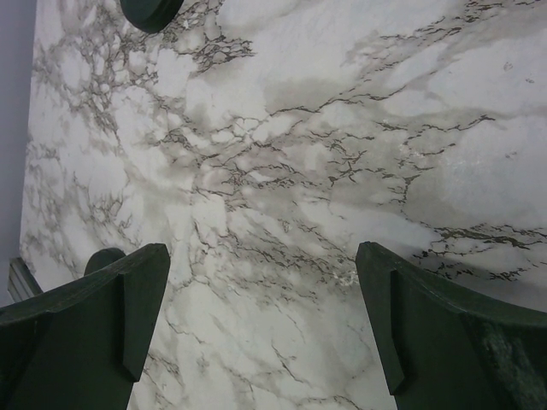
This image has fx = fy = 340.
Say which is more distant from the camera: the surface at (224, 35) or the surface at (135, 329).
surface at (224, 35)
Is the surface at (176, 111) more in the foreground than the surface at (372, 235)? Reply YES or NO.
NO.
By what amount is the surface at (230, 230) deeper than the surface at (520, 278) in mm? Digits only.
111
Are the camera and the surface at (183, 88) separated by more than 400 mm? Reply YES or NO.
NO.
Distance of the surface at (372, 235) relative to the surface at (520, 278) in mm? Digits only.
63
